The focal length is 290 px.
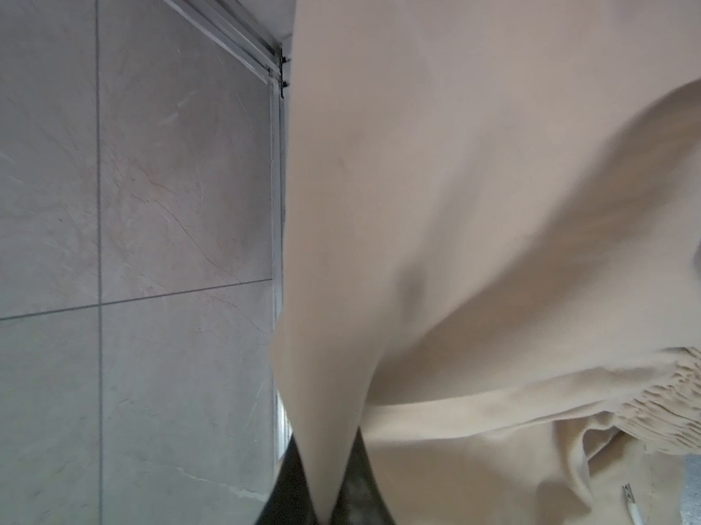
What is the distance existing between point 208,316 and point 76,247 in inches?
5.50

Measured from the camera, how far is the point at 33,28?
0.574 ft

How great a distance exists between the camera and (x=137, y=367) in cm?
24.7

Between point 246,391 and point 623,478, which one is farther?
point 246,391

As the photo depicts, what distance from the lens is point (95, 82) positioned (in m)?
0.21

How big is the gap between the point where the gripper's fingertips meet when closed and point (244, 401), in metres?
0.33

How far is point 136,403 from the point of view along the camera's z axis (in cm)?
24.7

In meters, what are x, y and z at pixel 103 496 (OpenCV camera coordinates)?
(-0.198, 0.175, 0.226)

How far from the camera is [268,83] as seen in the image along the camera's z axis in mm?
396

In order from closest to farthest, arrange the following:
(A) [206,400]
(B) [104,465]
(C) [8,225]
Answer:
(C) [8,225], (B) [104,465], (A) [206,400]

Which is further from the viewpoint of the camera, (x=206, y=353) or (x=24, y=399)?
(x=206, y=353)

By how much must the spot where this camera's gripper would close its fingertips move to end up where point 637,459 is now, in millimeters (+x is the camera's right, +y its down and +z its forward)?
(152, 46, 70)

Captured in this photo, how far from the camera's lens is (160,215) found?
10.31 inches

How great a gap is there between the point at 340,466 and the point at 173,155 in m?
0.30

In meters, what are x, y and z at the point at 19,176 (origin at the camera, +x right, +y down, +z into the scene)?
(-0.217, -0.052, 0.172)

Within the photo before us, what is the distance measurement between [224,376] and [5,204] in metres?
0.25

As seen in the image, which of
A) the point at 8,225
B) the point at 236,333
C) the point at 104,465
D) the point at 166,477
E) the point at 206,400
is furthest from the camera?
the point at 236,333

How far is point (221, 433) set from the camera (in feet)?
1.11

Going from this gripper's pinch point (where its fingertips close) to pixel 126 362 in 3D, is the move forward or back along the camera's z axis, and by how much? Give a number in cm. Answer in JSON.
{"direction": "forward", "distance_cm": 14.3}

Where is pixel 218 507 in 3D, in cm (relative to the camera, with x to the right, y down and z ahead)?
(-15.4, 26.4, 33.8)

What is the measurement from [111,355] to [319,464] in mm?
250

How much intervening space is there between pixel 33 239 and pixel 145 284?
84mm

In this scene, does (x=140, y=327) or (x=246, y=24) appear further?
(x=246, y=24)

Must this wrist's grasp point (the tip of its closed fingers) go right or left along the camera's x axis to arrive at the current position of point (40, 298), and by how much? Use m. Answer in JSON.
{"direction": "left", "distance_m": 0.204}

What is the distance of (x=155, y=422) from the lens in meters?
0.26

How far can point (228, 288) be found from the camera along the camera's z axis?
0.34 m

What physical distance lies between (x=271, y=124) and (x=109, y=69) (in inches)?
8.30
